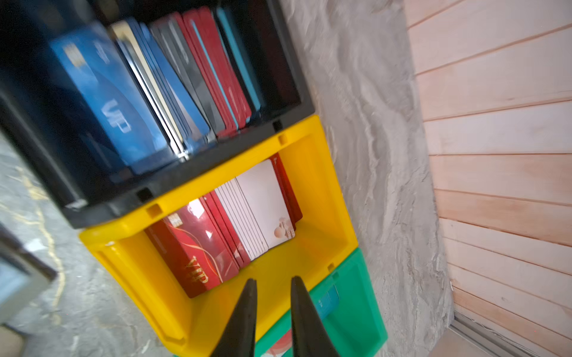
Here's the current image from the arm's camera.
Q1. Tell me if pixel column 350, row 322 is farther away than pixel column 239, row 201.
A1. yes

Q2. Camera distance of pixel column 375, row 162? Give it in centimetres.
A2. 29.6

Q3. Estimate depth: pixel column 45, row 203. Give it in centimetres.
A3. 15.0

Q4. Estimate depth: pixel column 397, row 275. Give it in centimetres.
A4. 34.9

